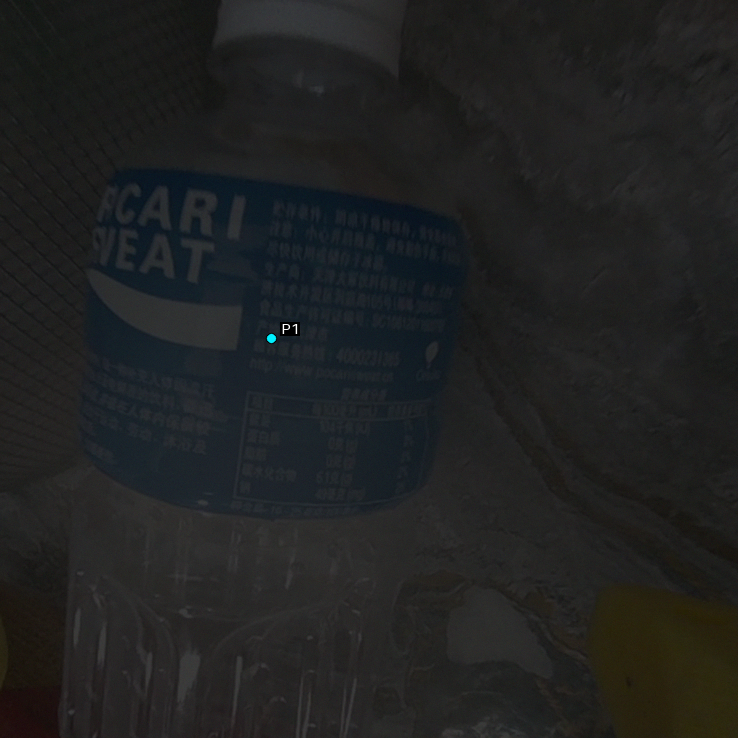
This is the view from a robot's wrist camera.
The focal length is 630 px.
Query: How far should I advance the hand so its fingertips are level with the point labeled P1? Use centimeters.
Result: 0.7
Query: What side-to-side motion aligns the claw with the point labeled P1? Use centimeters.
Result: 0.4 to the left
